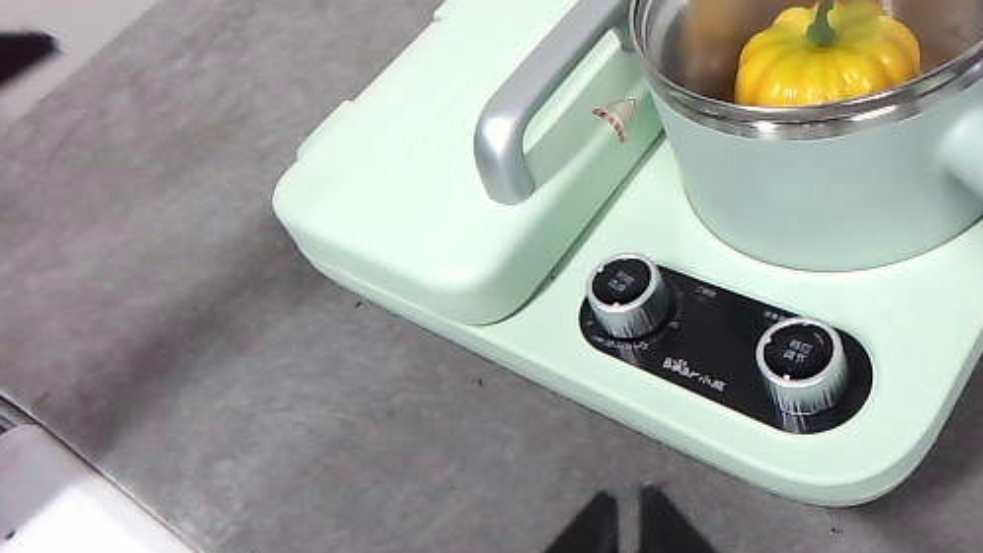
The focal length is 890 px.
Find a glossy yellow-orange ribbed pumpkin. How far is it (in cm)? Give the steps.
Location: (826, 58)
Edges: (737, 64), (919, 41)
Size in pixels = √((919 - 737)² + (64 - 41)²) = 183 px
Actual size ≈ 7.9 cm
Depth = focal length × actual size / size in pixels = 890 × 7.9 / 183 = 38.4 cm
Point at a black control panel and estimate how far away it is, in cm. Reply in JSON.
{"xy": [711, 354], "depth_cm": 36.7}
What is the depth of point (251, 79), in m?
0.71
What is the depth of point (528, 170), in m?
0.41
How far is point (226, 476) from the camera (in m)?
0.48
